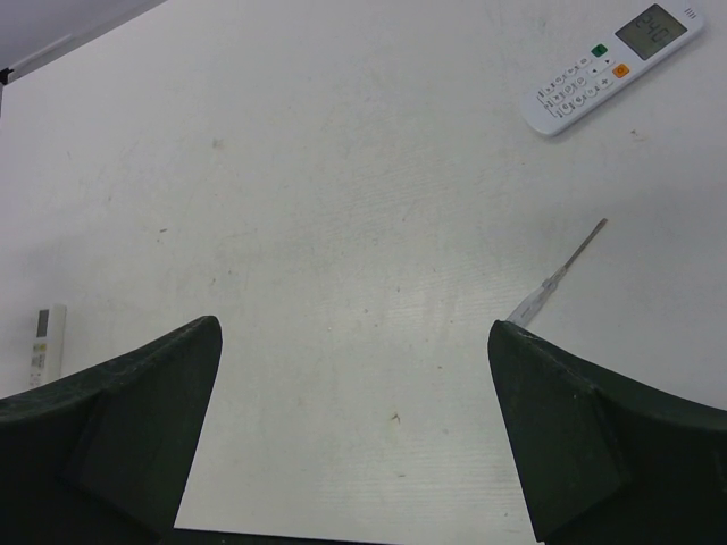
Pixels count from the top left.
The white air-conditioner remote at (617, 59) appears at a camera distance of 359 mm.
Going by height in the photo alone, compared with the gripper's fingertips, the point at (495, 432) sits lower.
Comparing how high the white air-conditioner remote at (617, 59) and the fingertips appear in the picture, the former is higher.
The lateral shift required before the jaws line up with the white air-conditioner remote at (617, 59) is 211 mm right.
